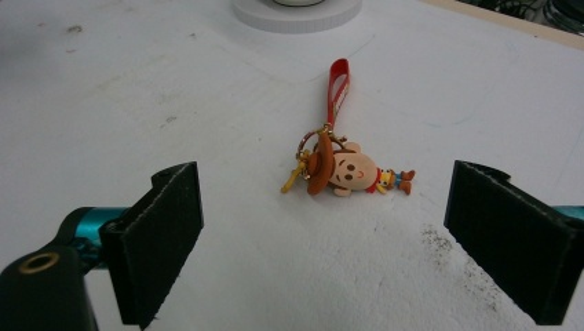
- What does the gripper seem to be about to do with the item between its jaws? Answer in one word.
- Grasping
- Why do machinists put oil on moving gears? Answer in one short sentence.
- Oil reduces friction and wear between the gear teeth.
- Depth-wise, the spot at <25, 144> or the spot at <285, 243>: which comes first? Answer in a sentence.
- Between the spot at <25, 144> and the spot at <285, 243>, the lens is nearest to the spot at <285, 243>.
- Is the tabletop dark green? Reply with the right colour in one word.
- White
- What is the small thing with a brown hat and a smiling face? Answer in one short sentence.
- It is a keychain with a cartoon cowboy figure on it.
